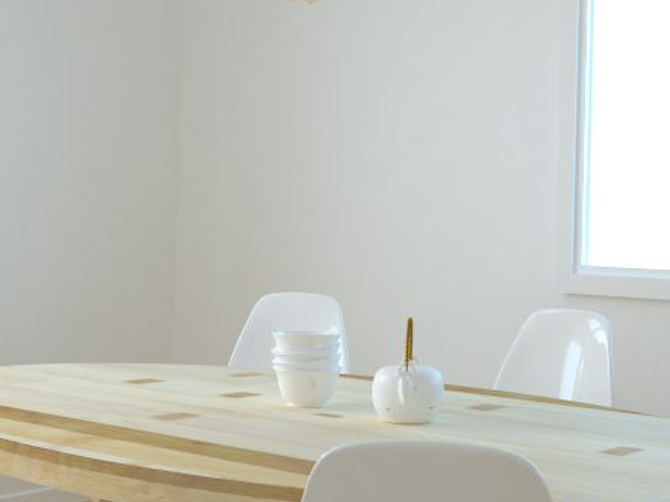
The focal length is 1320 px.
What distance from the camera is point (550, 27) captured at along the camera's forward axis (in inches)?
171

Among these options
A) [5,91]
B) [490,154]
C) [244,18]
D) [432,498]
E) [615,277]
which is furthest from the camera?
[244,18]

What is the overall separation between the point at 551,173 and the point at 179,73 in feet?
6.15

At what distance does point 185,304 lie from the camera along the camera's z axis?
18.1 ft

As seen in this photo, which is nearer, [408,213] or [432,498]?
[432,498]

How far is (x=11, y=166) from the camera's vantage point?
4.96 meters

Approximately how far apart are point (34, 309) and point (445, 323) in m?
1.56

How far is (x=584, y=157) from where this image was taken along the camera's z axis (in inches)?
166

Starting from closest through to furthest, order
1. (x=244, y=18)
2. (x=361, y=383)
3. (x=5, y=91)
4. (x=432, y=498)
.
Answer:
(x=432, y=498), (x=361, y=383), (x=5, y=91), (x=244, y=18)

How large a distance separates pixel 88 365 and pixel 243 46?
207cm

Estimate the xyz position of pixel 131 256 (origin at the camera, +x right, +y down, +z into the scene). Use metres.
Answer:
(-0.80, 0.02, 5.40)

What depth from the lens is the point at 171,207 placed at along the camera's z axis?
5539 mm

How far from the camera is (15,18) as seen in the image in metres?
4.94

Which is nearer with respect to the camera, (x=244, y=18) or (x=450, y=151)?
(x=450, y=151)

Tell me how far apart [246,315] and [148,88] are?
1.00m

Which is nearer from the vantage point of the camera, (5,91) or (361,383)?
(361,383)

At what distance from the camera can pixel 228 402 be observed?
295cm

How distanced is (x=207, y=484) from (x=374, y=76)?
9.47ft

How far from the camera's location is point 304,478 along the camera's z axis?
214 centimetres

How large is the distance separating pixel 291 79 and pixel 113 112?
725 mm

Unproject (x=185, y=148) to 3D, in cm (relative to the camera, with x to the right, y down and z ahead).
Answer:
(-61, -43, 553)

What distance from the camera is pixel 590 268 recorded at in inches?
166

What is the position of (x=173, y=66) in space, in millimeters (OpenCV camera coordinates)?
(-662, -764, 5506)
